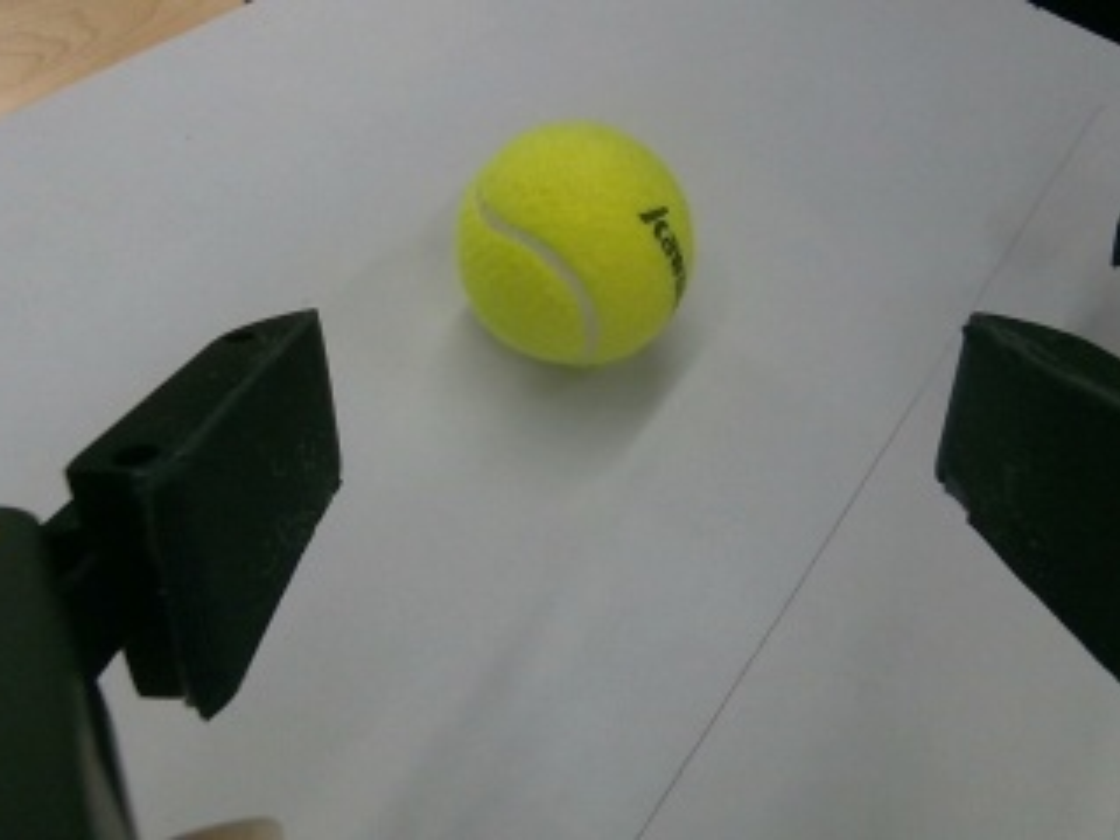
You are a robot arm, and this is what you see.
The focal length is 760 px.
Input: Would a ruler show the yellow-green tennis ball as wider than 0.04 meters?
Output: yes
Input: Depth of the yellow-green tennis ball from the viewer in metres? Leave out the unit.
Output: 0.184
